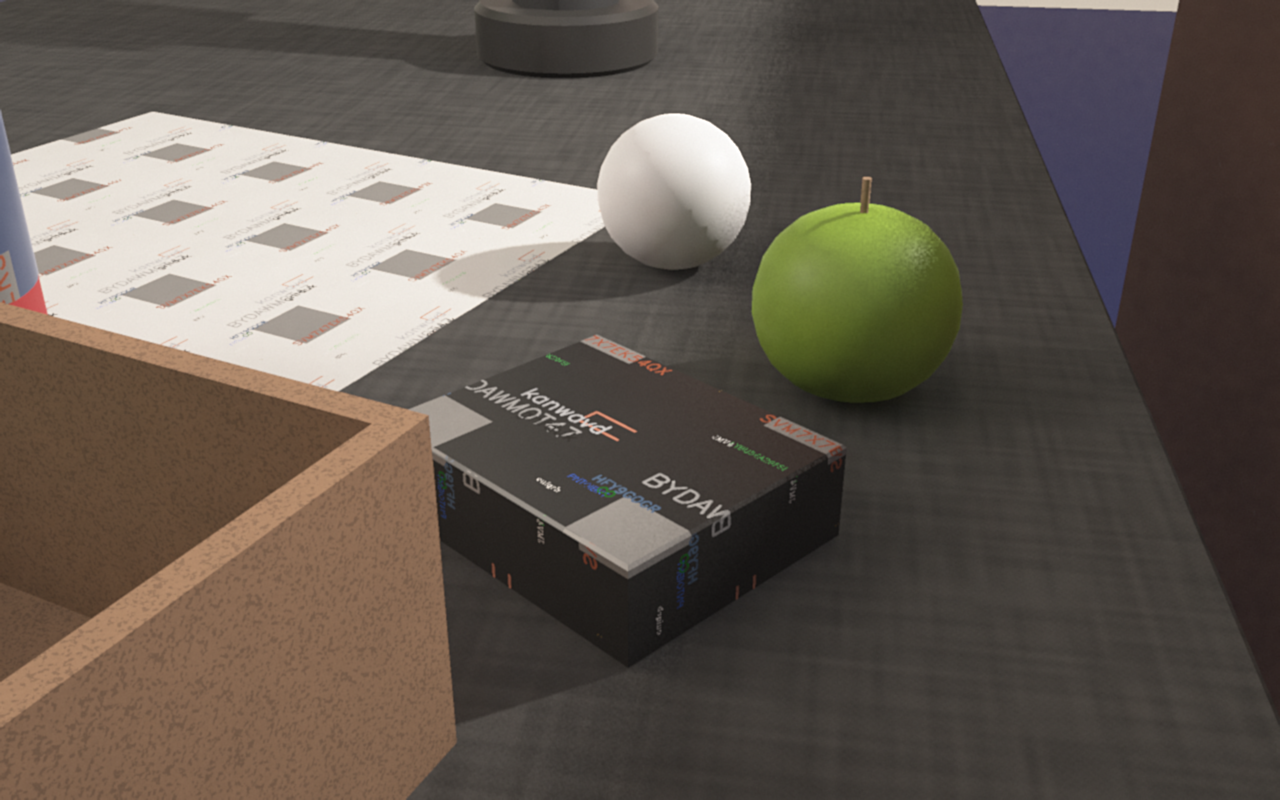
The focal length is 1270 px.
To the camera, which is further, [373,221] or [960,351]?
[373,221]

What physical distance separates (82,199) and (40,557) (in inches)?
12.17

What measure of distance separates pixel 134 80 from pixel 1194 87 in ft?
3.35

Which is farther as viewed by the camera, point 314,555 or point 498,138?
point 498,138

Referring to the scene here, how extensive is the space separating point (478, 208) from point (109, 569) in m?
0.29

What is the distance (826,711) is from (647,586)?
0.04 meters

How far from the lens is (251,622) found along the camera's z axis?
0.19 m

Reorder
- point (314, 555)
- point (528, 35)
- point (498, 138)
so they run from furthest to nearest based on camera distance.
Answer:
point (528, 35) > point (498, 138) > point (314, 555)

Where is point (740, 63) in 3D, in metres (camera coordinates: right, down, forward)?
(0.061, -0.206, 0.776)

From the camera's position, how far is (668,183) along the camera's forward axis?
1.453 ft

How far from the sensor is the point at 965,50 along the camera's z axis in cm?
81.0

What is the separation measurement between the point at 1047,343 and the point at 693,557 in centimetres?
19.8

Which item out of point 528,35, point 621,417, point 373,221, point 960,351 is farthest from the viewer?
point 528,35

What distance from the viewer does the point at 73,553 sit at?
278mm

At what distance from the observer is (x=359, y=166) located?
0.59 metres

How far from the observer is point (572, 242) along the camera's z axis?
504 millimetres

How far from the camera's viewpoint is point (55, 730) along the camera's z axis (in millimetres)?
159

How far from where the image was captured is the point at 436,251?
495 mm

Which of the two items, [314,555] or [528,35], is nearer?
[314,555]

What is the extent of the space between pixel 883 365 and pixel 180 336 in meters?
0.23

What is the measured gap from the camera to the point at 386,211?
53.6cm

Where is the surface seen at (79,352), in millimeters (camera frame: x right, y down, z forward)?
(-109, -9, 247)

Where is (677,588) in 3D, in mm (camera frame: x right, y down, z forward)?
(8, 41, 278)
